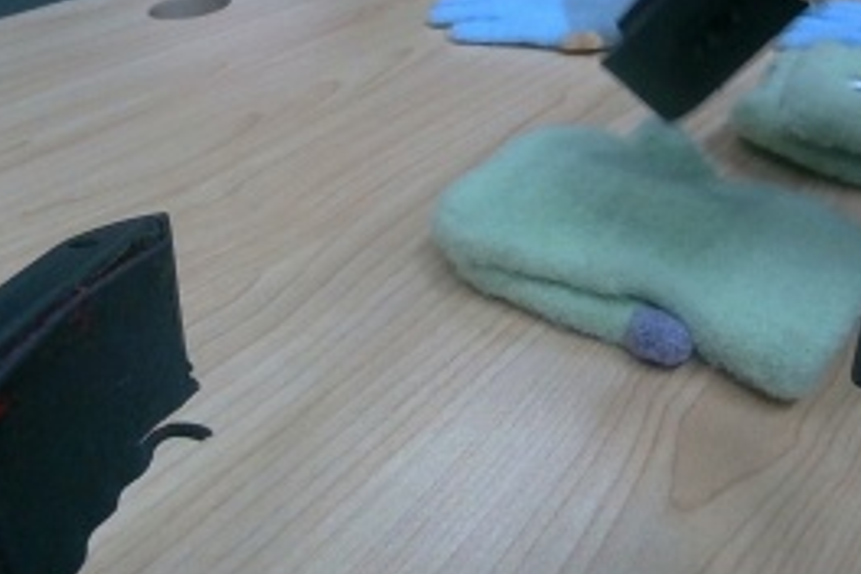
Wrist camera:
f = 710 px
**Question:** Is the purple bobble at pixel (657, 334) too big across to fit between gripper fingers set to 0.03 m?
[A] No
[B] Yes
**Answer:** A

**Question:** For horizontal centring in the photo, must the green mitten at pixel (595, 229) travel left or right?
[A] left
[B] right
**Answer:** A

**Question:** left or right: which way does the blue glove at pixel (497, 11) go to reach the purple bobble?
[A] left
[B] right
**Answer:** B

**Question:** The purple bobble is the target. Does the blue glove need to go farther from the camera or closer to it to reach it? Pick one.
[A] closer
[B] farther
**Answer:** A

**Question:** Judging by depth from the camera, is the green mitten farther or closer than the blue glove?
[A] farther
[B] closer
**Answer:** B

